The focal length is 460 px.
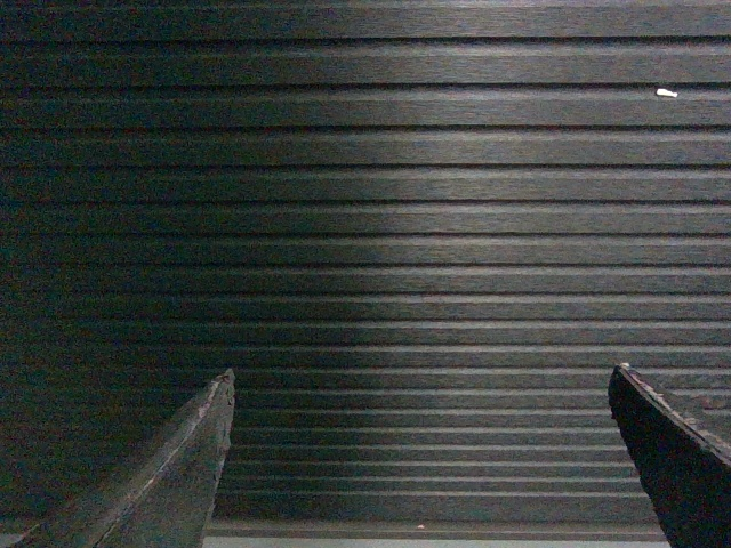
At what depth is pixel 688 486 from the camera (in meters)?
0.075

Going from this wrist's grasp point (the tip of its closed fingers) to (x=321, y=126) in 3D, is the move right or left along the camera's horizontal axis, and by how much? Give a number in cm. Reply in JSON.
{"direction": "left", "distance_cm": 4.0}

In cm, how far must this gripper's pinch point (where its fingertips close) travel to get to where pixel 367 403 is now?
27.8

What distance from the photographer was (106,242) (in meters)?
0.301

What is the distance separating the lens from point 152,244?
0.300 metres

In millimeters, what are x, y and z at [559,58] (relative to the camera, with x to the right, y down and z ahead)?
(97, -120, 246)

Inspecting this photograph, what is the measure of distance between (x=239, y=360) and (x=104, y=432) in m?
0.153

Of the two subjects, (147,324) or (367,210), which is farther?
(147,324)

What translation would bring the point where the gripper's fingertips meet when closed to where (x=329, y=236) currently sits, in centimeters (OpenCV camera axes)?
(-3.8, -5.3, 19.4)

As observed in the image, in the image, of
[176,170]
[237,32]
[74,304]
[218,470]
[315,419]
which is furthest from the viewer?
[315,419]

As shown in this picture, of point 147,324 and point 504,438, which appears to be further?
point 504,438

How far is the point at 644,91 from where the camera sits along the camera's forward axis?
0.832 feet

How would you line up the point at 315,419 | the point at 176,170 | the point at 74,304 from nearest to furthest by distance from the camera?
the point at 176,170 → the point at 74,304 → the point at 315,419

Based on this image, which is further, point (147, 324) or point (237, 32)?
point (147, 324)

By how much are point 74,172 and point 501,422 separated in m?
0.359

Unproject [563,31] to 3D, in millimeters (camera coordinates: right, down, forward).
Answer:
(98, -131, 240)

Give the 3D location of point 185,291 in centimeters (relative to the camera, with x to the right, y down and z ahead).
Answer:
(-13.1, 0.5, 31.9)

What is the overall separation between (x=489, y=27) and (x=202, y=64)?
0.499ft

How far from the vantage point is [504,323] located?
33.4 cm

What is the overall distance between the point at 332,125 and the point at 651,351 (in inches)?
10.73

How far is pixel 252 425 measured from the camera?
1.231 ft

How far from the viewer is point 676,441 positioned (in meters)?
0.077

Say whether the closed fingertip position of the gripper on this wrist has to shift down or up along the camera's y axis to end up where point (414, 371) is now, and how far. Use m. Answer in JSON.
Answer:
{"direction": "down", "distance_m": 0.044}

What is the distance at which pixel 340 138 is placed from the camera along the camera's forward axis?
26.5cm

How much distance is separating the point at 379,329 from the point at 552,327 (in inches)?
4.89

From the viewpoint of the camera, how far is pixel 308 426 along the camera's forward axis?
38.0 cm
